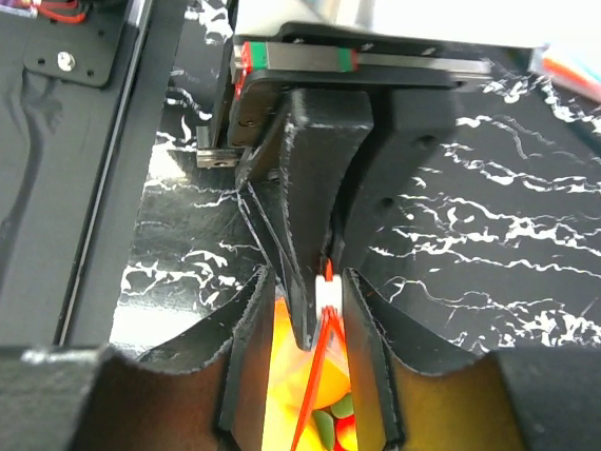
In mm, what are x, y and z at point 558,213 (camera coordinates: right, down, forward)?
(293, -14, 458)

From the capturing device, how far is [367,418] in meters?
0.09

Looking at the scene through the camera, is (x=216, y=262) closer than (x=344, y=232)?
No

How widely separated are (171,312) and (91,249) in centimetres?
8.8

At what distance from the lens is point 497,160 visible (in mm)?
451

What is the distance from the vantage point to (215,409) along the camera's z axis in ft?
0.20

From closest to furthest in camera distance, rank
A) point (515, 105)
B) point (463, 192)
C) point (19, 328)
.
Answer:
point (19, 328)
point (463, 192)
point (515, 105)

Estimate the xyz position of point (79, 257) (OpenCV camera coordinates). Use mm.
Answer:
(-189, 28, 356)

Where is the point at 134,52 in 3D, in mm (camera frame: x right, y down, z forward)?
(-156, -163, 390)

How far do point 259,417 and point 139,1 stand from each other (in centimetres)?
41.8

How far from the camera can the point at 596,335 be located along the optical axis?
1.462 ft

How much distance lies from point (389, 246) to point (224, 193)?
0.557 ft

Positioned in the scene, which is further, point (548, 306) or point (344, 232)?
point (548, 306)

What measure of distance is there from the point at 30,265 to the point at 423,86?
35.4 cm

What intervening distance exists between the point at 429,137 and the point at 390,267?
11.90 inches

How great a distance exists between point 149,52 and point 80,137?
4.10 inches

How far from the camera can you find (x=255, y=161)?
152mm

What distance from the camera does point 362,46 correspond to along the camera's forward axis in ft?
0.37

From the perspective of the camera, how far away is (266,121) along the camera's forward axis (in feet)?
0.42

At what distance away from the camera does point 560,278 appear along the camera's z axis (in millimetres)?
446

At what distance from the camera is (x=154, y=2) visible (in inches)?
15.76

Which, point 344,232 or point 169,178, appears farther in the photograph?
point 169,178

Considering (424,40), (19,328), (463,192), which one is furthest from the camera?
(463,192)
